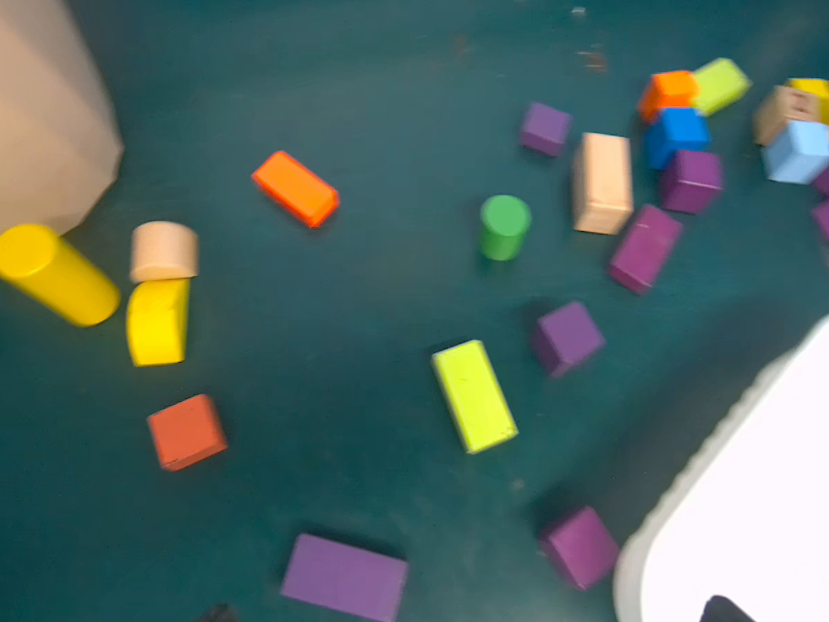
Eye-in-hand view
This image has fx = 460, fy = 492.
Sweeping the flat purple brick seen at (344,578) away from the purple cube seen at (579,548) means moving it which way in the image, left or right?
Answer: Left.
Were the wrist camera rolled upside down about its lens axis, would the purple cube seen at (579,548) show up to the right or left of the flat purple brick seen at (344,578)?
Answer: Left.
